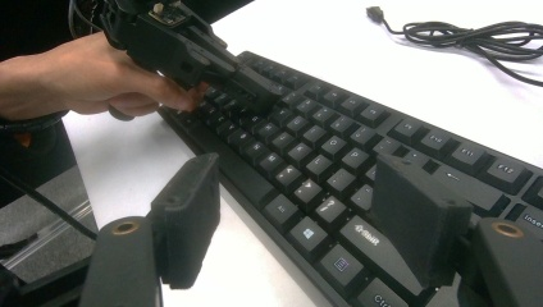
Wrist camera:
the surface at (151, 142) or the surface at (131, 73) nearer to camera
Answer in JSON. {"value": "surface at (131, 73)"}
Is it the surface at (151, 172) or the surface at (432, 115) that's closer to the camera? Answer in JSON. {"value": "surface at (432, 115)"}
What is the direct line distance between the keyboard at (320, 147) and the surface at (151, 172), in cm? Answer in JSON. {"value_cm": 15.7}
